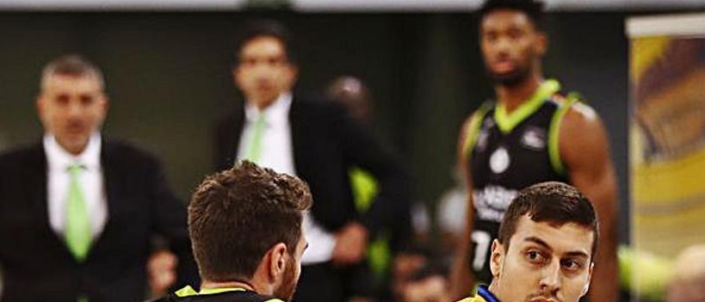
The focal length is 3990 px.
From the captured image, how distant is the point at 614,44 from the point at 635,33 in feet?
28.7

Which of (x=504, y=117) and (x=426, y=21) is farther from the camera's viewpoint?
(x=426, y=21)

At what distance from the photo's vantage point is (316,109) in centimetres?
1611

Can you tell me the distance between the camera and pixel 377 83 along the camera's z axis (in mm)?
24690

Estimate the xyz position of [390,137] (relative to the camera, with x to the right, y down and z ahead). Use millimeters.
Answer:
(233, -85, 24547)

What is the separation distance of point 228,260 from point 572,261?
2.59ft

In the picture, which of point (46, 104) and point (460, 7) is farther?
point (460, 7)

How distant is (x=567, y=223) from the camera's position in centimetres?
861

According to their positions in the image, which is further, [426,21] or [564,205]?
[426,21]

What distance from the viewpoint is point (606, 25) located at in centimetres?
2222

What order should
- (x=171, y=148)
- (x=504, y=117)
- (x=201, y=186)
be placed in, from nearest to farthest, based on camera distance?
(x=201, y=186) → (x=504, y=117) → (x=171, y=148)

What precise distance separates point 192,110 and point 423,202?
58.2 inches

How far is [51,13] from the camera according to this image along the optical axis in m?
23.2

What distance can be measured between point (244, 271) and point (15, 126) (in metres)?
14.4

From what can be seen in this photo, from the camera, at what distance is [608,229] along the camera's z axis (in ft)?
44.3

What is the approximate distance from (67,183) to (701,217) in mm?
2922

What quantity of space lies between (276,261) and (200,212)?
0.21 m

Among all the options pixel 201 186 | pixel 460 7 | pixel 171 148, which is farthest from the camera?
pixel 171 148

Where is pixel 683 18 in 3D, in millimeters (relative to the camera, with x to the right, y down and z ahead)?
(1067, -428, 12866)

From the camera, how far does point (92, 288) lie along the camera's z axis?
15.0 meters

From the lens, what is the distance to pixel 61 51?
75.8 ft

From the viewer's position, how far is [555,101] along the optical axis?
13881 millimetres

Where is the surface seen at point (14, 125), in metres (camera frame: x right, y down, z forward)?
(-1.93, -0.15, 22.70)
